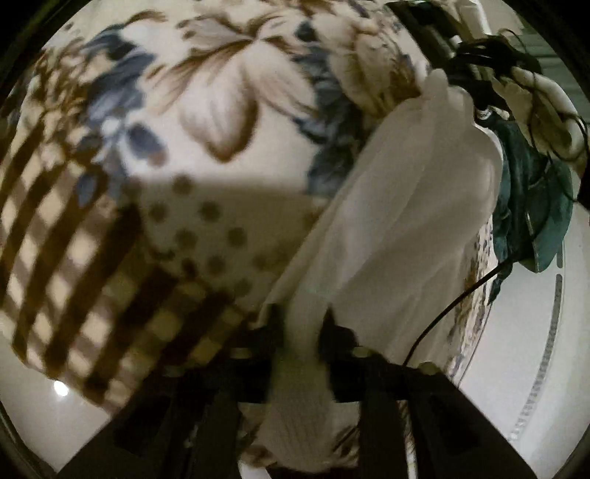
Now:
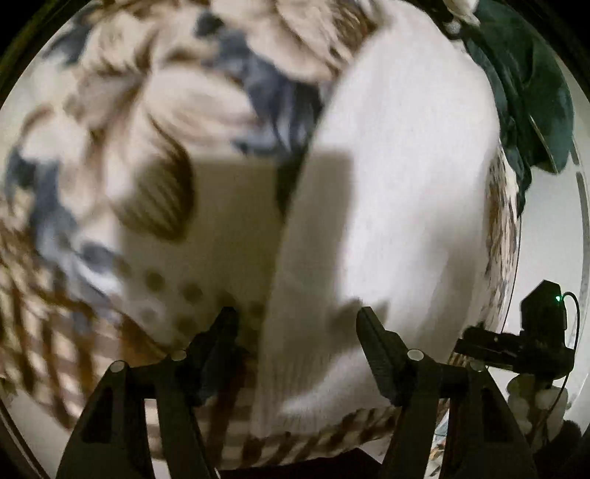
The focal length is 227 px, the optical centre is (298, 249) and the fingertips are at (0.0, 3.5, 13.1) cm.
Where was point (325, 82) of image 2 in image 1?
[369, 113]
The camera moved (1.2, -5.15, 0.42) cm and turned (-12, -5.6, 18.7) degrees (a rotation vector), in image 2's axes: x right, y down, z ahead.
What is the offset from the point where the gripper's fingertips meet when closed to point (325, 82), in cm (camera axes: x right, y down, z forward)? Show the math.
Same point in image 1: (369, 113)
Lens distortion: too large to triangulate
Estimated depth ≈ 13.0 cm
Right of the camera ≈ 2.0 cm
Down from the camera ≈ -12.0 cm
Offset = (right, down, depth) − fingertips = (2.0, -12.0, 13.0) − (0.0, 3.5, 13.1) = (2.0, -15.5, -0.1) cm
Would closing now pinch that exact spot? no
